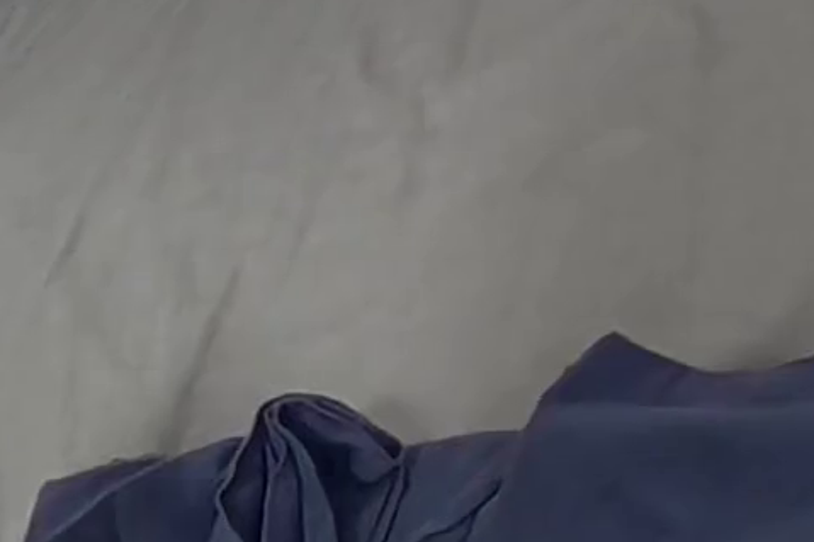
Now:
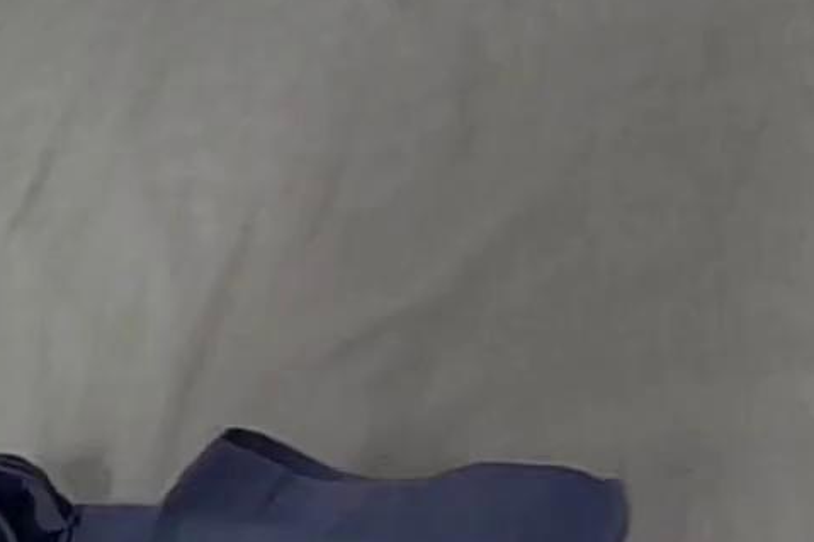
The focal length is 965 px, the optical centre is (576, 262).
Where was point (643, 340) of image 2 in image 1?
[524, 345]
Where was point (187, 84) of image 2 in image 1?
[196, 153]
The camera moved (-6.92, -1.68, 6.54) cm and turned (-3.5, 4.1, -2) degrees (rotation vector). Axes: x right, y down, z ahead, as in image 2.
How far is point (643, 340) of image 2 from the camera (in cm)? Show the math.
Same point in image 1: (524, 345)
Lens distortion: small
With the camera's turn undone = (524, 345) rotated by (3.5, -4.1, 2) degrees = (453, 283)
Disparity in x = 453 − 643 = -190 px
Pixels from centre = 453 − 576 = -123 px
Depth = (focal length × move right − pixels from centre × move ahead) / disparity = (965 × (-6.92) − (-123) × 6.54) / (-190) = (-6677.8 − (-804.42)) / (-190) = -5873.38 / (-190) = 30.9 cm
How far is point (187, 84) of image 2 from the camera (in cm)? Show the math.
Same point in image 1: (196, 153)
Lens distortion: too large to triangulate
Depth by eye ≈ 50.8 cm
